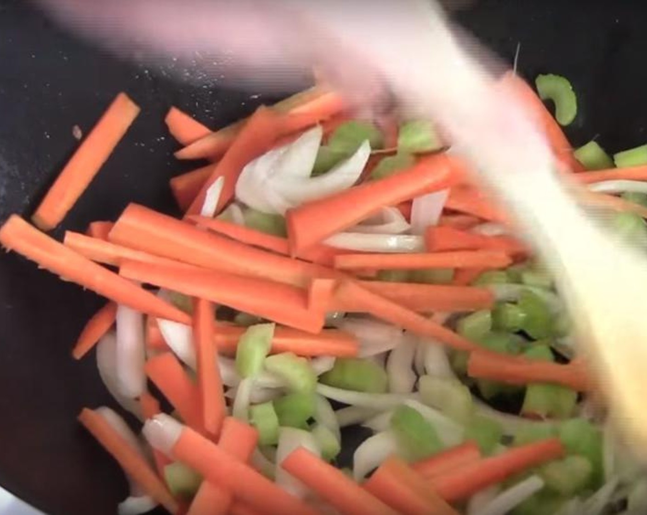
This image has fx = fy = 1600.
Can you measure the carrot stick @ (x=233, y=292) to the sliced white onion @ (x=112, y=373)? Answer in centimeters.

Roughly 4.9 centimeters in a straight line.

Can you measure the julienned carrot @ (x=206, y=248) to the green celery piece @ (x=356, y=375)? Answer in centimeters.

Roughly 6.1 centimeters in a straight line.

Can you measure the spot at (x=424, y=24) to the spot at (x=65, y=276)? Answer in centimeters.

Roughly 14.3 centimeters in a straight line.

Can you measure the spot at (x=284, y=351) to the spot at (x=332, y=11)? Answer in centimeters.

Roughly 11.4 centimeters in a straight line.

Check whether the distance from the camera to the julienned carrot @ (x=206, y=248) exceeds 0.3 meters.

yes

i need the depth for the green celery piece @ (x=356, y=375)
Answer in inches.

Roughly 19.6 inches.

